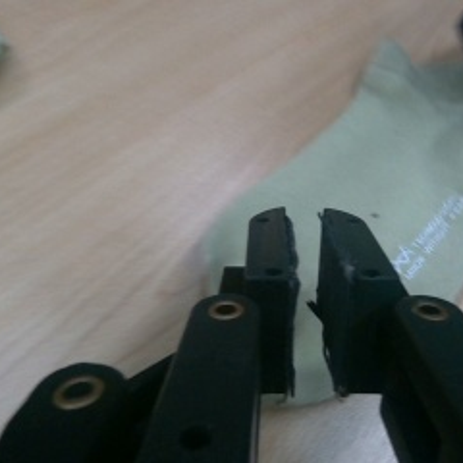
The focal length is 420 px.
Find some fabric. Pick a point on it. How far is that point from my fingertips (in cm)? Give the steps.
Where the fingertips would meet: pixel (300, 259), depth ≈ 11.4 cm
Fabric: pixel (421, 161), depth ≈ 17.2 cm
Ahead = object depth - fingertip depth = 17.2 - 11.4 = 5.8 cm
Right of the fingertips ≈ 5.5 cm
Down from the fingertips ≈ -3.7 cm
Total distance = √(ahead² + right² + down²) = √(5.8² + 5.5² + (-3.7)²) = 8.8 cm
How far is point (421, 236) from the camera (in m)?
0.15
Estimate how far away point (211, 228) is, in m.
0.14
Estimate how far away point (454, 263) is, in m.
0.15
